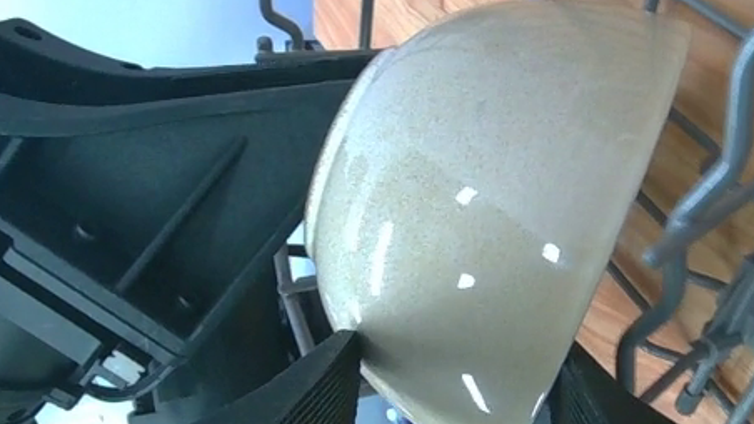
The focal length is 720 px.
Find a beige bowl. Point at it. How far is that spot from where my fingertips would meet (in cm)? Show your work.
Where the fingertips would meet: pixel (453, 345), depth ≈ 14.9 cm
Beige bowl: pixel (496, 131), depth ≈ 12.7 cm
Forward = object depth − fingertip depth = 12.7 − 14.9 = -2.2 cm
Right of the fingertips ≈ 0.8 cm
Down from the fingertips ≈ -4.1 cm
Total distance = √(forward² + right² + down²) = √((-2.2)² + 0.8² + (-4.1)²) = 4.7 cm
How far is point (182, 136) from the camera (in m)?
0.174
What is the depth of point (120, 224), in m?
0.177
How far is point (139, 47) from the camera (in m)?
0.553
